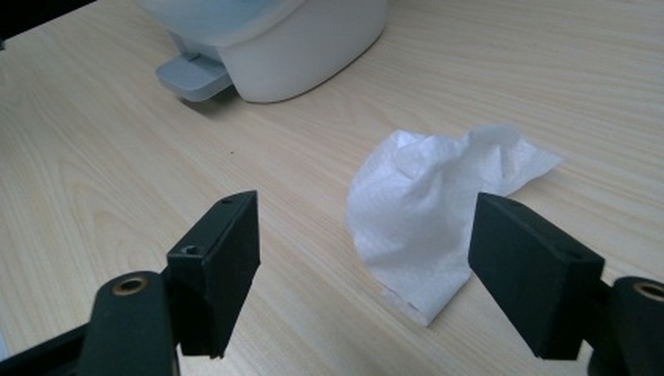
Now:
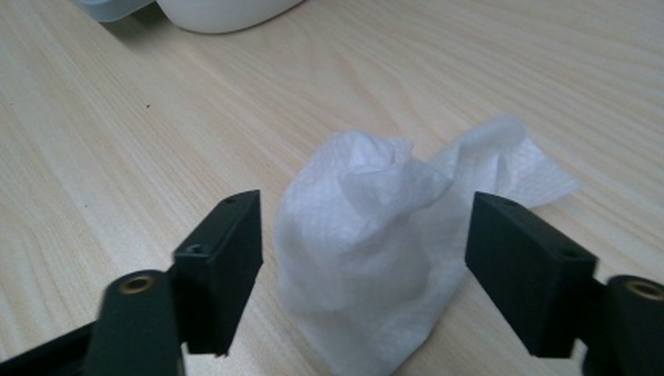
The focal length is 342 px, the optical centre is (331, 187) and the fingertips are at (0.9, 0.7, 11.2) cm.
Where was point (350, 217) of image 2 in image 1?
[402, 180]
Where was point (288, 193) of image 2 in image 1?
[354, 180]
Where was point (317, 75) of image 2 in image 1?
[355, 118]
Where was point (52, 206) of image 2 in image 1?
[170, 225]
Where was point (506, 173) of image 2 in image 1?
[509, 163]
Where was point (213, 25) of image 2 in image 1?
[275, 95]
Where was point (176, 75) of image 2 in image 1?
[250, 131]
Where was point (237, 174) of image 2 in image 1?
[306, 189]
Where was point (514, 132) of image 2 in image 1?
[509, 132]
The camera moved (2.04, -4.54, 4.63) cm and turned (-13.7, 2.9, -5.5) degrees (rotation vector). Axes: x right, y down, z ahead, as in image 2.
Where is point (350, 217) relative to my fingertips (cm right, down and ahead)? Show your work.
Same point in image 1: (402, 180)
Lens distortion: small
Without the rotation = (402, 180) rotated by (13.7, -2.9, 5.5) degrees = (390, 103)
Parallax in y = 103 - 217 = -114 px
Pixels from centre = 103 - 187 = -84 px
Depth = (focal length * move down - pixels from centre * move ahead) / parallax = (342 * (-4.54) - (-84) * 4.63) / (-114) = (-1552.68 - (-388.92)) / (-114) = -1163.76 / (-114) = 10.2 cm
Right of the camera = (x - centre x) * depth / focal length = (350 - 331) * 10.2 / 342 = 0.6 cm
Down from the camera = (y - centre y) * depth / focal length = (217 - 187) * 10.2 / 342 = 0.9 cm
Offset = (right, down, depth) - fingertips = (0.6, 0.9, 10.2) - (0.9, 0.7, 11.2) = (-0.3, 0.2, -1.0) cm
Would the fingertips close on that exact spot? yes
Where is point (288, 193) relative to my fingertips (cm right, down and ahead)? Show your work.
Same point in image 1: (354, 180)
Lens distortion: small
Without the rotation = (354, 180) rotated by (13.7, -2.9, 5.5) degrees = (342, 98)
Parallax in y = 98 - 193 = -95 px
Pixels from centre = 98 - 187 = -89 px
Depth = (focal length * move down - pixels from centre * move ahead) / parallax = (342 * (-4.54) - (-89) * 4.63) / (-95) = (-1552.68 - (-412.07)) / (-95) = -1140.61 / (-95) = 12.0 cm
Right of the camera = (x - centre x) * depth / focal length = (288 - 331) * 12.0 / 342 = -1.5 cm
Down from the camera = (y - centre y) * depth / focal length = (193 - 187) * 12.0 / 342 = 0.2 cm
Offset = (right, down, depth) - fingertips = (-1.5, 0.2, 12.0) - (0.9, 0.7, 11.2) = (-2.4, -0.5, 0.8) cm
Would the fingertips close on that exact spot? maybe
